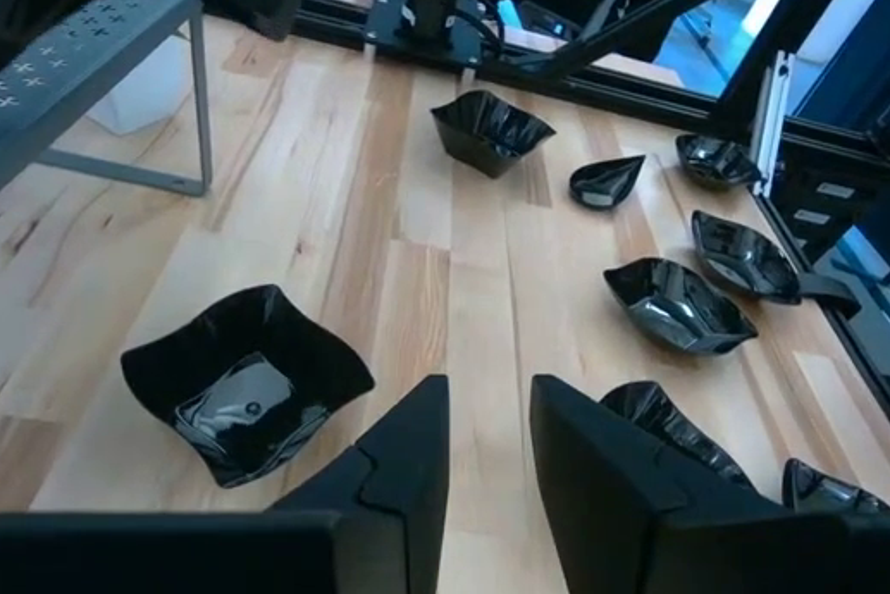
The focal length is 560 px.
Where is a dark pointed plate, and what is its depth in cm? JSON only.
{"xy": [686, 315], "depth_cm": 37.3}
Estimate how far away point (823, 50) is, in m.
2.59
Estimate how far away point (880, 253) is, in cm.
215.8
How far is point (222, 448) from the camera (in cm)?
25.5
